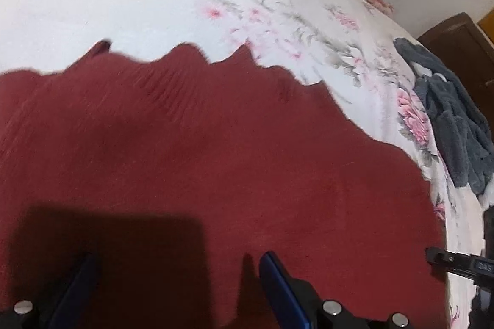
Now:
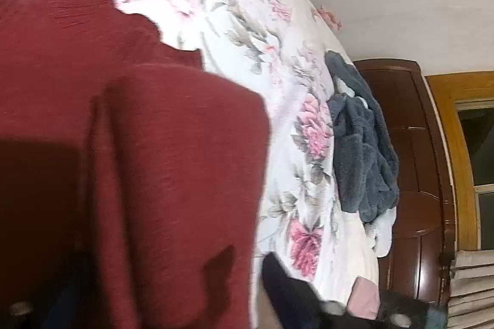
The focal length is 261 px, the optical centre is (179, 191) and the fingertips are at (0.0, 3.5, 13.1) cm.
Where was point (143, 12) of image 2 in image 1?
[275, 63]
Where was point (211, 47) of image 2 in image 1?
[323, 76]
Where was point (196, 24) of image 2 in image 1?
[307, 61]
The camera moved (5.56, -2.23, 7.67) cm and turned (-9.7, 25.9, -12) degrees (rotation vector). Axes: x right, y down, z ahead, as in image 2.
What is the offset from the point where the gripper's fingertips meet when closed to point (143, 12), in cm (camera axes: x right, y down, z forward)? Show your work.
In image 1: (275, 63)
Lens distortion: too large to triangulate
Estimated depth ≈ 19.2 cm
Right of the camera ≈ -3.2 cm
Down from the camera ≈ -16.1 cm
From the fingertips = (right, down, depth) - fingertips = (-3.2, -16.1, 19.2) - (0.0, 3.5, 13.1) = (-3.2, -19.6, 6.1) cm
Between the fingers? no
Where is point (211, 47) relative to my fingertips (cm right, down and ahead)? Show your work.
In image 1: (323, 76)
Lens distortion: too large to triangulate
Estimated depth ≈ 25.4 cm
Right of the camera ≈ 3.6 cm
Down from the camera ≈ -15.9 cm
From the fingertips = (right, down, depth) - fingertips = (3.6, -15.9, 25.4) - (0.0, 3.5, 13.1) = (3.6, -19.4, 12.3) cm
Between the fingers? no
